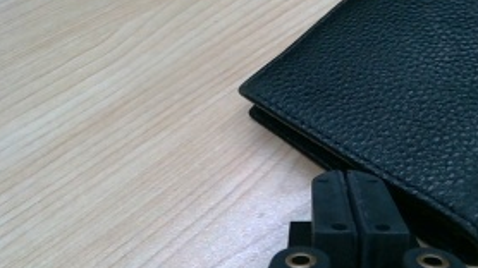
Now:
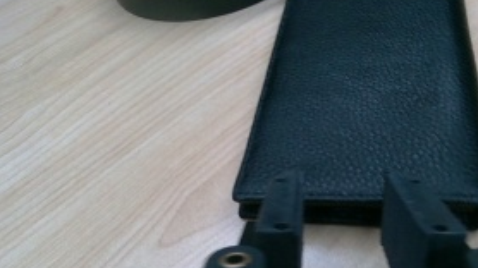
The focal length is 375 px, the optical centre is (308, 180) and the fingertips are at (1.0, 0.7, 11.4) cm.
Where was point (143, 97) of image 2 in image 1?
[255, 17]
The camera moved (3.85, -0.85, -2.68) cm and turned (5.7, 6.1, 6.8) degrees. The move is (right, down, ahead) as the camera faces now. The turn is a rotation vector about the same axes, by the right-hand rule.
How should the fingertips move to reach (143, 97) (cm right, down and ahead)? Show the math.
In image 1: (255, 17)
Lens distortion: small
With the camera's turn undone = (255, 17) rotated by (-5.7, -6.1, -6.8) degrees = (200, 66)
Parallax in x = 200 - 143 = 57 px
Pixels from centre = 200 - 308 = -108 px
Depth = (focal length × move right - pixels from centre × move ahead) / parallax = (375 × 3.85 - (-108) × (-2.68)) / 57 = (1443.75 - 289.44) / 57 = 1154.31 / 57 = 20.3 cm
Right of the camera = (x - centre x) × depth / focal length = (143 - 308) × 20.3 / 375 = -8.9 cm
Down from the camera = (y - centre y) × depth / focal length = (97 - 180) × 20.3 / 375 = -4.5 cm
From the fingertips = (right, down, depth) - fingertips = (-8.9, -4.5, 20.3) - (1.0, 0.7, 11.4) = (-9.9, -5.2, 8.9) cm
If I closed now, would that point be between the fingertips? no
